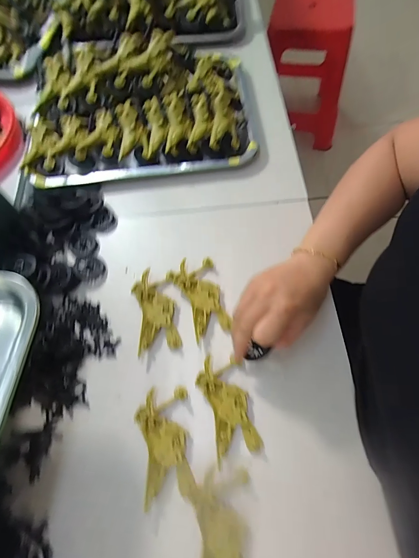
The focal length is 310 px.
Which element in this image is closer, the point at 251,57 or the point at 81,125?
the point at 81,125

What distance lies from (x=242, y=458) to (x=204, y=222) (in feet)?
0.956

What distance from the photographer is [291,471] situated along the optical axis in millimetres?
290

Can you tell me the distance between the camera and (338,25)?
3.470 feet

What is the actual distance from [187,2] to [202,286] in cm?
51.4

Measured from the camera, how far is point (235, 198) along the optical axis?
0.433 m

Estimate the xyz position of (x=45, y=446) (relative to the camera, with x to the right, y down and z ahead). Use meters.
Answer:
(-0.168, 0.171, 0.313)

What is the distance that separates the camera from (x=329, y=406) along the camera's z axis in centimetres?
30.9

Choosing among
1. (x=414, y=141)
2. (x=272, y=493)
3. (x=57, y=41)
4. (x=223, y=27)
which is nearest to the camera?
(x=272, y=493)

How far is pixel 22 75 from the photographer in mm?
534

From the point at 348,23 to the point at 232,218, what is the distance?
1157 mm

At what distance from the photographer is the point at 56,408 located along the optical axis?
32.7 centimetres

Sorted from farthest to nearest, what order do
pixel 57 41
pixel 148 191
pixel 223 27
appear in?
pixel 57 41 > pixel 223 27 > pixel 148 191

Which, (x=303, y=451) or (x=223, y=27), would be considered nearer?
(x=303, y=451)

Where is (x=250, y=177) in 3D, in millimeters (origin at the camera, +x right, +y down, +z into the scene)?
(60, -150, 453)

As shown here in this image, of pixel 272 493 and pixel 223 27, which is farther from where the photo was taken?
pixel 223 27

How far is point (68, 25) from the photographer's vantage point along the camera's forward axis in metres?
0.547

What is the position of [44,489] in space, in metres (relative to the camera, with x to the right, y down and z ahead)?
(-0.159, 0.203, 0.297)

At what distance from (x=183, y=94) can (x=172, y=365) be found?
386mm

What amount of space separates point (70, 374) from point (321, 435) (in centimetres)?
27.1

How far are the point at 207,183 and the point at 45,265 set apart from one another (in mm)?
241

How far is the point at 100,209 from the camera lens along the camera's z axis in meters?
0.429

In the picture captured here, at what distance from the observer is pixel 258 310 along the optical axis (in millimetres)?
286
